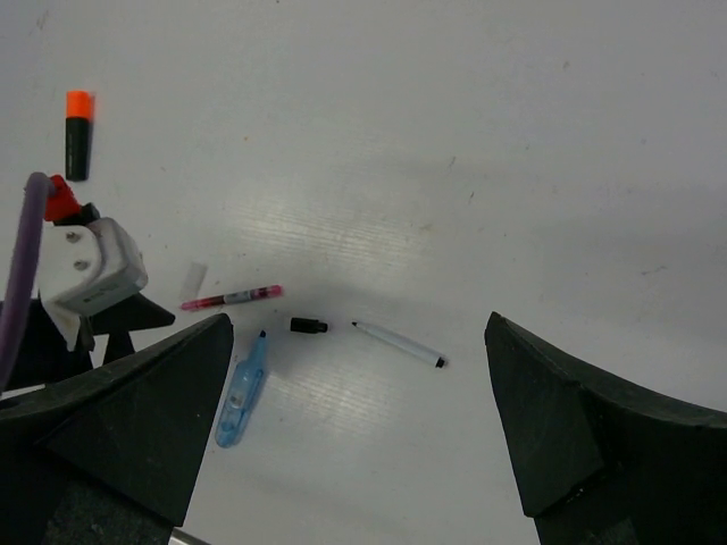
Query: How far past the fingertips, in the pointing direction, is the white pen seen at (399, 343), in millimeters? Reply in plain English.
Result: Projected onto the approach axis, the distance from the fingertips to the white pen seen at (399, 343) comes to 119 mm.
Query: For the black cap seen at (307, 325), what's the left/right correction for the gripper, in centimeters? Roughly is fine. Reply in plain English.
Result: The arm's lateral step to align the jaws with the black cap seen at (307, 325) is 6 cm left.
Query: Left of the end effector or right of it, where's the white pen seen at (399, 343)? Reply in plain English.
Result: In the photo, the white pen seen at (399, 343) is found to the right of the gripper.
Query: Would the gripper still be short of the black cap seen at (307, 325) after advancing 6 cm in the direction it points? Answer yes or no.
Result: yes
